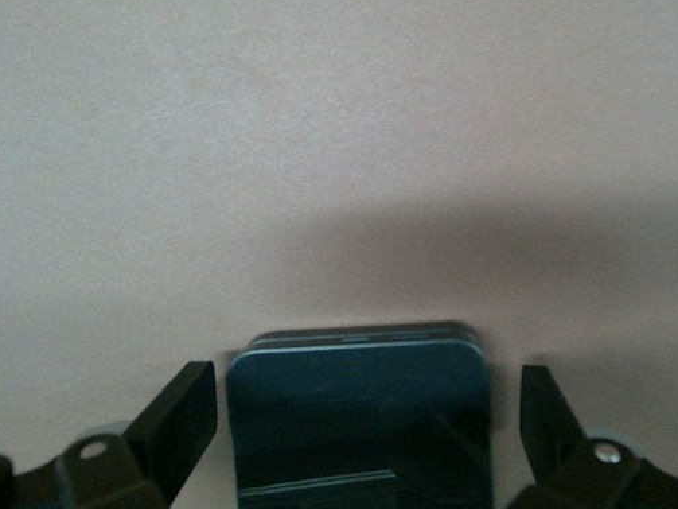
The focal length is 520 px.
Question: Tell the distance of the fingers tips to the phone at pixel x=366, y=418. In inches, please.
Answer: Approximately 0.8 inches

